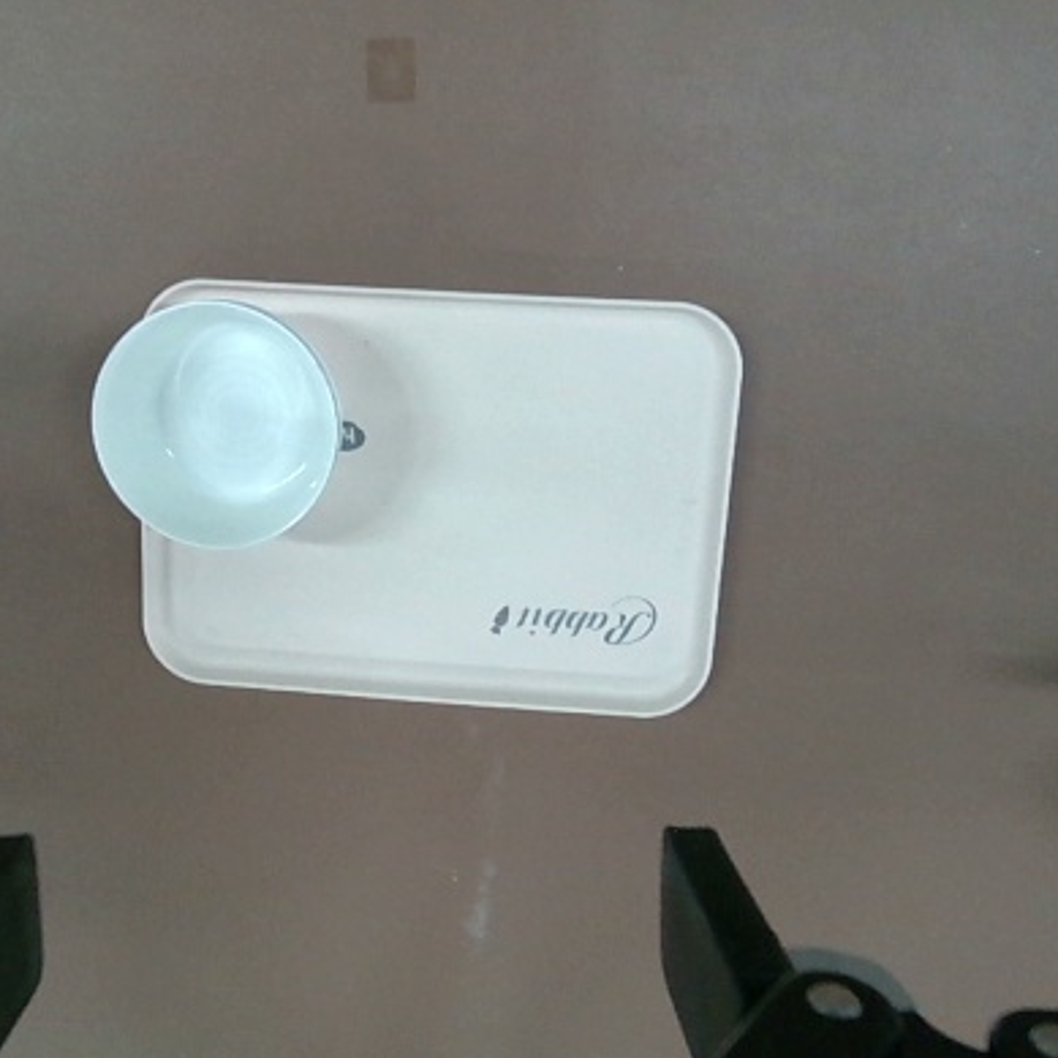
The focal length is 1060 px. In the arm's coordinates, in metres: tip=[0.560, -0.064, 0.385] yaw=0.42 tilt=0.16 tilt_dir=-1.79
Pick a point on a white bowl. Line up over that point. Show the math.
White bowl: pixel (216, 412)
Spot straight below the gripper: (476, 406)
Error right in the picture ≈ -0.132 m
Error up in the picture ≈ 0.001 m
Picture right, in the arm's axes = (cos(yaw), sin(yaw)) = (cos(0.42), sin(0.42)) = (0.913, 0.408)
Picture up, in the arm's axes = (-sin(yaw), cos(yaw)) = (-0.408, 0.913)
Move = error right × picture right + error up × picture up = -0.132 × (0.913, 0.408) + 0.001 × (-0.408, 0.913) = (-0.121, -0.053) m
Target = tip + move = (0.560, -0.064) + (-0.121, -0.053) = (0.439, -0.117) m
Distance to move = √((-0.121)² + (-0.053)²) = 0.132 m
Lined up before moving (within 0.02 m)? 0.132 ≥ 0.02, so no
